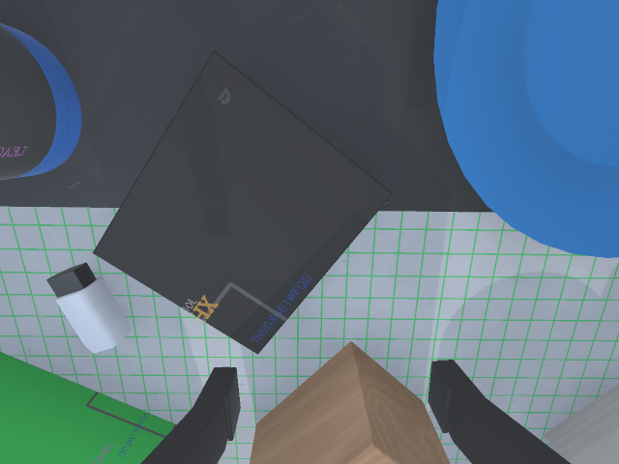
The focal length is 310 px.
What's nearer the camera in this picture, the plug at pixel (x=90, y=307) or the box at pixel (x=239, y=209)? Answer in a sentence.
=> The plug at pixel (x=90, y=307) and the box at pixel (x=239, y=209) differ in depth, and the closer of them is the box.
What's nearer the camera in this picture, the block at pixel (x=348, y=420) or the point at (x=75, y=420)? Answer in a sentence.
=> The block at pixel (x=348, y=420) and the point at (x=75, y=420) differ in depth, and the closer of them is the block at pixel (x=348, y=420).
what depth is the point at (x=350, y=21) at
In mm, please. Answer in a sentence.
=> The estimated depth of the point at (x=350, y=21) from the camera is 132 mm.
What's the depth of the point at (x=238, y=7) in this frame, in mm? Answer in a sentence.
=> The estimated depth of the point at (x=238, y=7) from the camera is 130 mm.
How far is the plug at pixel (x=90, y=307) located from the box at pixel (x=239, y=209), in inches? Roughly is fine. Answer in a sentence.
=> Measured in 3D, the distance from the plug at pixel (x=90, y=307) to the box at pixel (x=239, y=209) is 4 in.
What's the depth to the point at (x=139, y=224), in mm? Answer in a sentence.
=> The point at (x=139, y=224) has a depth from the camera of 131 mm.
